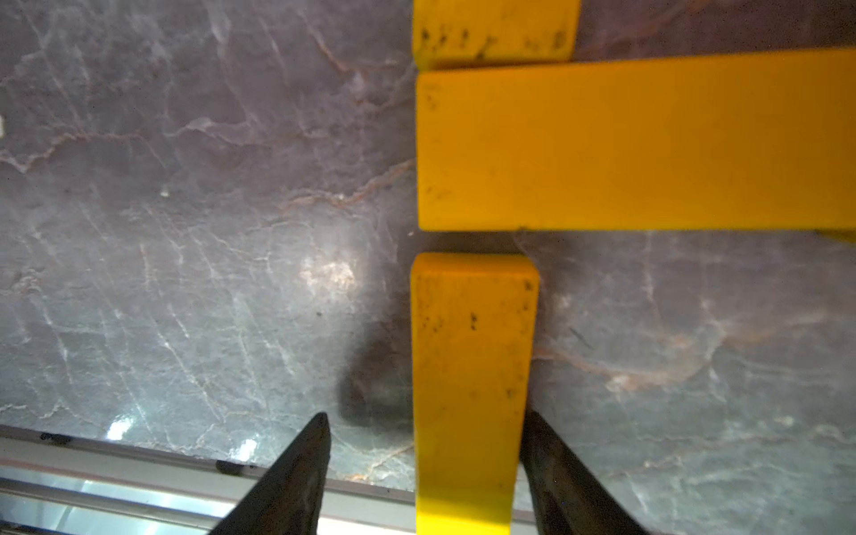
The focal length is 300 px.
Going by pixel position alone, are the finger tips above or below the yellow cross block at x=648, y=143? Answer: Below.
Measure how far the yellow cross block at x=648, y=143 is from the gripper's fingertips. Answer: 0.092 m.
